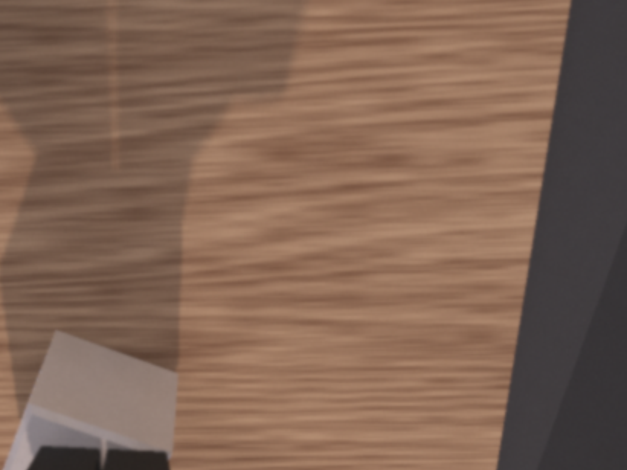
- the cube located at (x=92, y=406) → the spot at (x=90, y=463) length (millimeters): 11
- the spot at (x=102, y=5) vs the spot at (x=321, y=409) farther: spot at (x=321, y=409)
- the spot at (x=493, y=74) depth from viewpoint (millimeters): 120
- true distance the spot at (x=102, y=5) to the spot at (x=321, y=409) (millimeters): 82
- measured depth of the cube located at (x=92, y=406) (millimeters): 114
